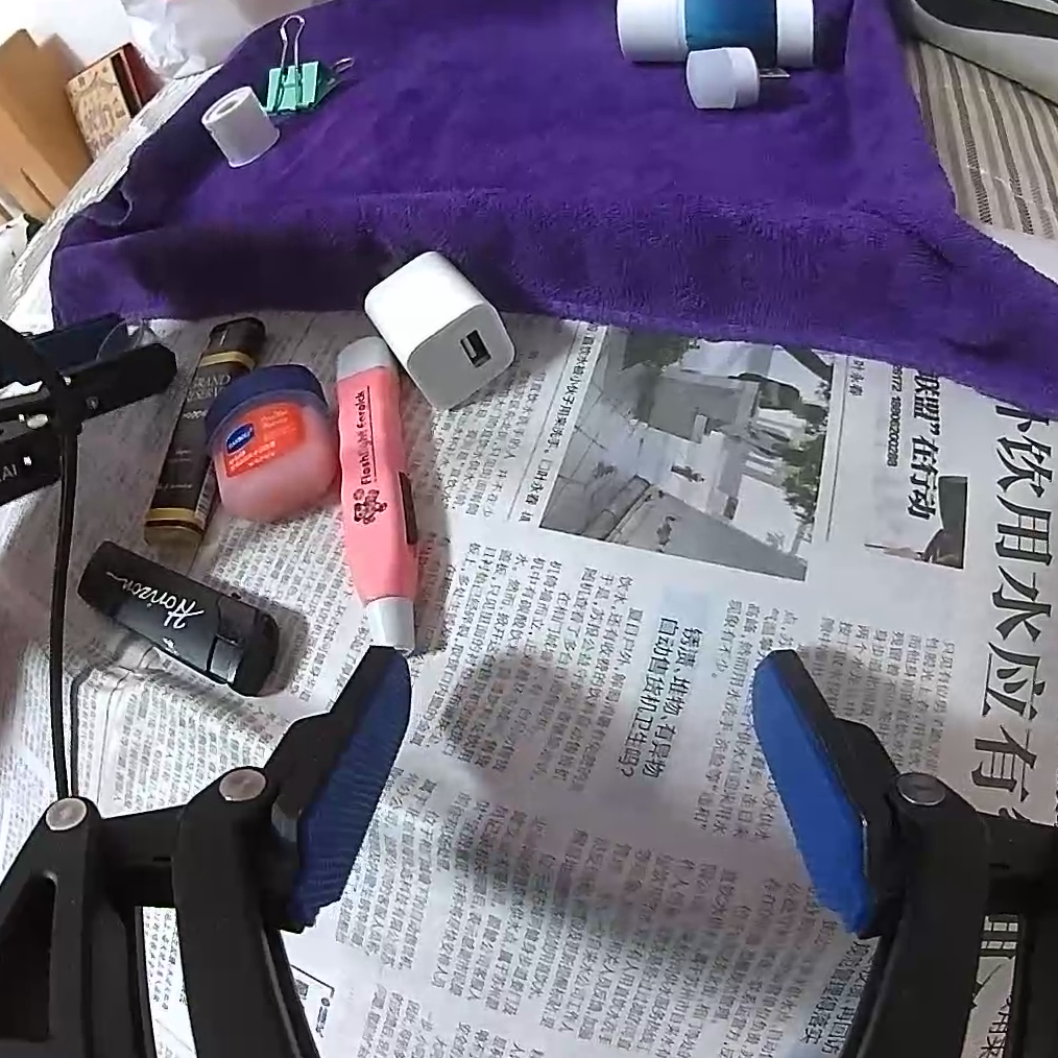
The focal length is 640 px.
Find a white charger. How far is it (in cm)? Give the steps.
Position in the image: (439, 328)
Edge pixels: (397, 360), (482, 298)
Size in the image = sqrt((482 - 397)**2 + (360 - 298)**2) = 105 px
Actual size ~ 2.5 cm
Depth = focal length * actual size / size in the image = 640 * 2.5 / 105 = 15.2 cm
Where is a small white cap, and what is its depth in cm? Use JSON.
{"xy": [723, 78], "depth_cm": 18.1}
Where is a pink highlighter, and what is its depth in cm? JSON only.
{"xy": [375, 497], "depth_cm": 14.4}
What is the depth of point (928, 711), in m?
0.110
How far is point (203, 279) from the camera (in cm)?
18.7
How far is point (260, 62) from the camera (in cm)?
26.8
